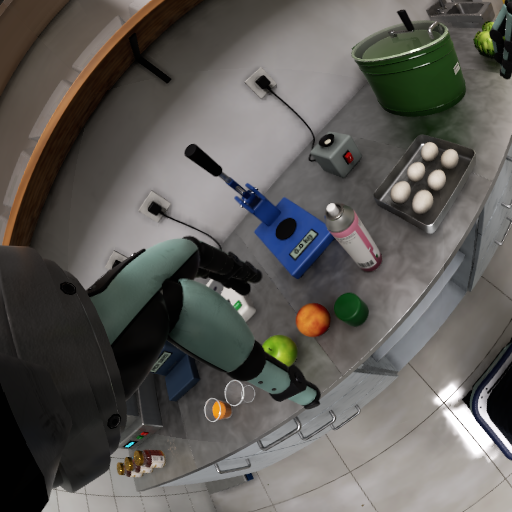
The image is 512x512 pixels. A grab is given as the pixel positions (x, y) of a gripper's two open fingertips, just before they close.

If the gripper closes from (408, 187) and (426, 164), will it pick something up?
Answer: No

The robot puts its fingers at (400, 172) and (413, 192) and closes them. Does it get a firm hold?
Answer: No

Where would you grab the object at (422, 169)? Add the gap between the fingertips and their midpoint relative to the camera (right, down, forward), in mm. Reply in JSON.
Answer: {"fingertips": [[403, 183], [432, 168]], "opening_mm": 84, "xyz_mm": [375, -186, 444]}

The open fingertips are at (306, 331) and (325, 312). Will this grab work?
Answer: No

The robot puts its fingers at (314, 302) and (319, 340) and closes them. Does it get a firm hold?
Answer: Yes

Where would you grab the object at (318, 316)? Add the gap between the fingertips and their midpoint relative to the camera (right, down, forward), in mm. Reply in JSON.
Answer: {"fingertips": [[304, 341], [324, 301]], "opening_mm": 89, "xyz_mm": [119, 132, 458]}

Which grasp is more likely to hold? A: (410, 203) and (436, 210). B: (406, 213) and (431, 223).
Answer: A

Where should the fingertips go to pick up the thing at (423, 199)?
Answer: [[407, 204], [440, 209]]

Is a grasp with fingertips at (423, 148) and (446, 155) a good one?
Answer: Yes

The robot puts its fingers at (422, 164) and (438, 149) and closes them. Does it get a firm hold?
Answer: Yes

